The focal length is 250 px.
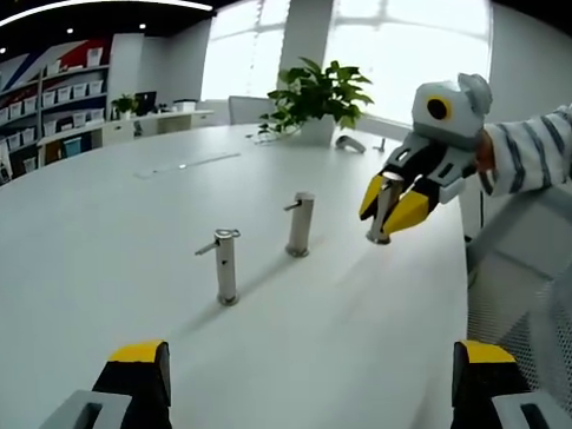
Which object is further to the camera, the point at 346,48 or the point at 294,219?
the point at 346,48

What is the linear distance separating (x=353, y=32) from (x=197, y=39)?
3098 millimetres

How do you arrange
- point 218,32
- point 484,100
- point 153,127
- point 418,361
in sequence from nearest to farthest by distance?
point 418,361, point 484,100, point 218,32, point 153,127

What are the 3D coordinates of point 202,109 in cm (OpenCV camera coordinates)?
(-149.7, -188.2, 400.0)

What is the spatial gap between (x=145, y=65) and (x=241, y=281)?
5845mm

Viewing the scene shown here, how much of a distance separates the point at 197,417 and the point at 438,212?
1.663 feet

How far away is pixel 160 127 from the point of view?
345.4 centimetres

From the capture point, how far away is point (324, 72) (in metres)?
0.88

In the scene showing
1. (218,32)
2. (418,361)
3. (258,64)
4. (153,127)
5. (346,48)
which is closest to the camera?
(418,361)

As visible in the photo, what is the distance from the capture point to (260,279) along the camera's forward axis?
0.22 meters

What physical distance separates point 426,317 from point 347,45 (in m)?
2.94

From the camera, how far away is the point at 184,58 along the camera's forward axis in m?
3.97

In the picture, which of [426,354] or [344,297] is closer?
[426,354]

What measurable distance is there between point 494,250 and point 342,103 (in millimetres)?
827

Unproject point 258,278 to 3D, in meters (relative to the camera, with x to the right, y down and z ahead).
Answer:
(-0.025, 0.058, 0.224)

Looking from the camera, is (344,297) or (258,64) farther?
(258,64)

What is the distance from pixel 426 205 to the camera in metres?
0.19

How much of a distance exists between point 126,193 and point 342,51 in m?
2.80

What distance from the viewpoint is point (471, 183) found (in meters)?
1.93

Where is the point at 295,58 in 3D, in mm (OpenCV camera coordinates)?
(74, -1919, 2641)

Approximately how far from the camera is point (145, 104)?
2992mm

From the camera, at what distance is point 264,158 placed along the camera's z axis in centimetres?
64.8

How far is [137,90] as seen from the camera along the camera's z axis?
408.7 centimetres
